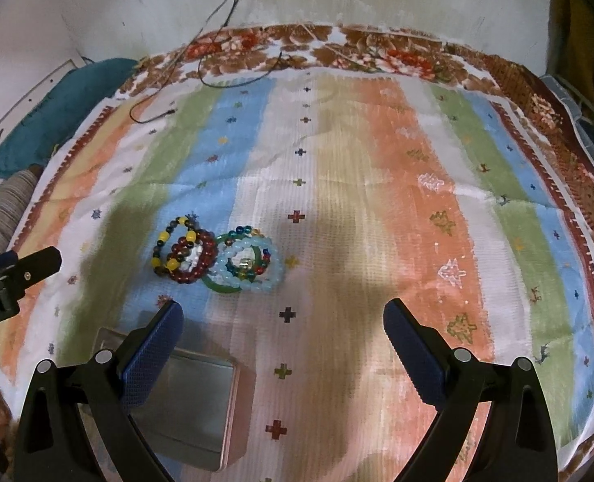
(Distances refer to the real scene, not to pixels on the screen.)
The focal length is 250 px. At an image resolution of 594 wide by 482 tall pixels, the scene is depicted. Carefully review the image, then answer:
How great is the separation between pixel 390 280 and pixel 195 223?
247 mm

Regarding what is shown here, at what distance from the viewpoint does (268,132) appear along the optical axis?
0.40 metres

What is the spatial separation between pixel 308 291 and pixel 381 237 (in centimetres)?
10.5

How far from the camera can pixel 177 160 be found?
1.247 ft

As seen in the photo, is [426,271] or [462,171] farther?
[462,171]

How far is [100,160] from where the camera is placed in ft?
1.37

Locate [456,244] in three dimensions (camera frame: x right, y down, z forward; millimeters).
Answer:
(198, 5, 269)

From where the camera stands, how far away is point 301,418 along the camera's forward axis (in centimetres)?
18.3

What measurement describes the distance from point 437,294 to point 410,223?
0.09 m

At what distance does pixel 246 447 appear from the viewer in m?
0.17

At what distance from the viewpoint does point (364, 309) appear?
0.24 meters

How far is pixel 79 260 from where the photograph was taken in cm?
27.8

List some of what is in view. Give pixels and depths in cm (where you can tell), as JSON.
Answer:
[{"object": "striped cloth", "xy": [411, 181], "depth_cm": 31.9}, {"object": "open metal tin", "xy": [188, 401], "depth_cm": 19.0}, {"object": "green bangle", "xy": [222, 287]}]

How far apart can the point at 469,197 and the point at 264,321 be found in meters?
0.33

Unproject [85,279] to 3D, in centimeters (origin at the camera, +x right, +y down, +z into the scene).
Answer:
(-29.9, 5.7, 26.2)

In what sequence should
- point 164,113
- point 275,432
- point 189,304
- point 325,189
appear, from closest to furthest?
1. point 275,432
2. point 189,304
3. point 325,189
4. point 164,113

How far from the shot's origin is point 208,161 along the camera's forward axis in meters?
0.37

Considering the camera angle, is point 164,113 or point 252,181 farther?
point 164,113
